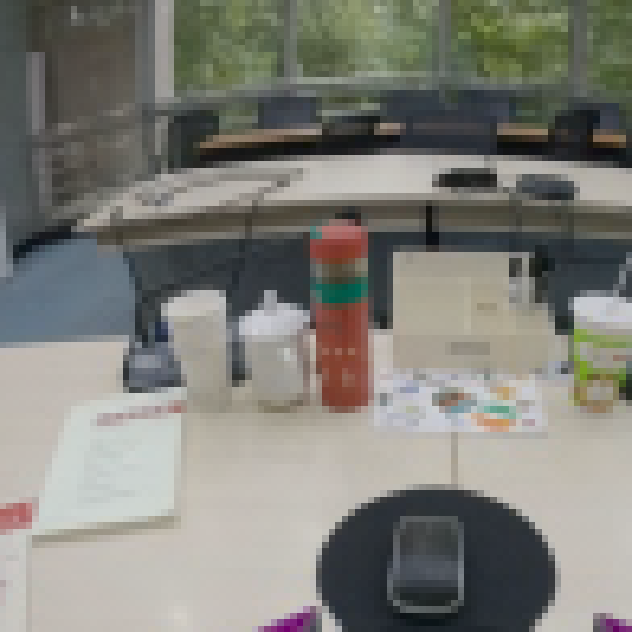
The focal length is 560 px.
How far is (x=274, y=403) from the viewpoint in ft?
2.33

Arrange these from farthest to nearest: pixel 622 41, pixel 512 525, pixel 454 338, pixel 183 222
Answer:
pixel 622 41 > pixel 183 222 > pixel 454 338 > pixel 512 525

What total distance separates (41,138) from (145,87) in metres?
1.18

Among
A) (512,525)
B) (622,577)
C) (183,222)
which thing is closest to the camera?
(622,577)

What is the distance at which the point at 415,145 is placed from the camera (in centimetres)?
267.5

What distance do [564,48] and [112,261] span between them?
4.25 meters

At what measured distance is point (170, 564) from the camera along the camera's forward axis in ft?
1.61

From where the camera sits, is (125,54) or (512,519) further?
(125,54)

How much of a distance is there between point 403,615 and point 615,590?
0.622 feet

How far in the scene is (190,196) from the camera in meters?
2.07

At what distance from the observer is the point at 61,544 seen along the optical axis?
525mm

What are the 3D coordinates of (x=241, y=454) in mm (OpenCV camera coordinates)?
(-89, 154, 636)

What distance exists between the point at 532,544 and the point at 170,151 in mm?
4607

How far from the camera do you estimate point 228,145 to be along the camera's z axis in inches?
141.11

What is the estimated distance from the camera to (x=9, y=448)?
0.70m

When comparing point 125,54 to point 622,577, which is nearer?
point 622,577

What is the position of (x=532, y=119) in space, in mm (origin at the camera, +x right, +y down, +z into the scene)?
(1909, -1934, 4851)

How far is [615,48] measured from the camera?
4.40 m

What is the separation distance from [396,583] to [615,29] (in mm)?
5572

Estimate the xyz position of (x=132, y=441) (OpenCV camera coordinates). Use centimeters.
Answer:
(-23.5, 14.4, 66.6)

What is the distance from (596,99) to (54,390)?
17.502 ft

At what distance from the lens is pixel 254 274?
2.24 metres
